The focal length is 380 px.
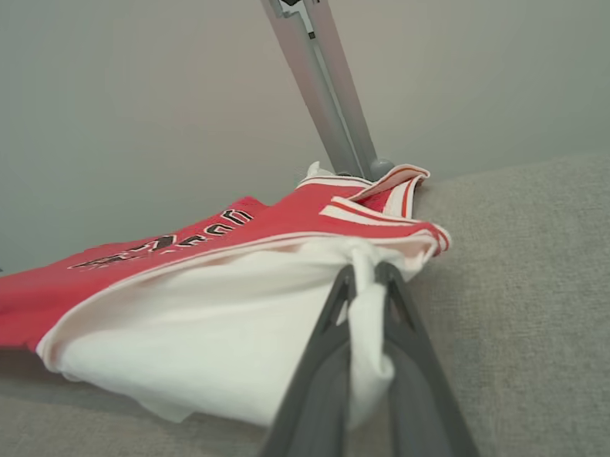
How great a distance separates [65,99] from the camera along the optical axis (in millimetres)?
649

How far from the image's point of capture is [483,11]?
0.430 metres

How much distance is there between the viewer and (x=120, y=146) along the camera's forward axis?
68.5 cm

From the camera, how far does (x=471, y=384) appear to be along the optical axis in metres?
0.155

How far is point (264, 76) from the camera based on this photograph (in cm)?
54.8

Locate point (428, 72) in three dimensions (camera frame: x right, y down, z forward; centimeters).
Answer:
(16.3, -20.6, 49.3)

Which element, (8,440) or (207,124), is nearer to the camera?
(8,440)

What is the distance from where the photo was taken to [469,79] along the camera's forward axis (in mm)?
484

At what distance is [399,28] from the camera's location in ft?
1.537

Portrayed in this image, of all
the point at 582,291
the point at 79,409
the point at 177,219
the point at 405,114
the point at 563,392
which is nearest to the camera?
the point at 563,392

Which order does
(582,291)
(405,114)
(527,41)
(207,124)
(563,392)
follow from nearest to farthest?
1. (563,392)
2. (582,291)
3. (527,41)
4. (405,114)
5. (207,124)

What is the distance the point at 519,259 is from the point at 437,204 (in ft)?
0.261

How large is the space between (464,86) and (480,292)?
1.289ft

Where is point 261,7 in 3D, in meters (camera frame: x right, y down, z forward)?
(-0.052, -0.275, 0.492)

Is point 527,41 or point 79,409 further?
point 527,41

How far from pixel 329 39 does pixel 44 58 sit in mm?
430

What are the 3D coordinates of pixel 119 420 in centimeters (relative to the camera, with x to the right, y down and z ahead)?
(-9.9, 10.3, 21.2)

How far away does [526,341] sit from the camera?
160mm

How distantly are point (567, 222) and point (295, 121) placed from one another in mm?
439

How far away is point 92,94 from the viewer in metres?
0.631

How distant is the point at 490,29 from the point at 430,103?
113 millimetres

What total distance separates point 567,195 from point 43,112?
30.04 inches

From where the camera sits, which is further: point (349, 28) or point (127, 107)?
point (127, 107)
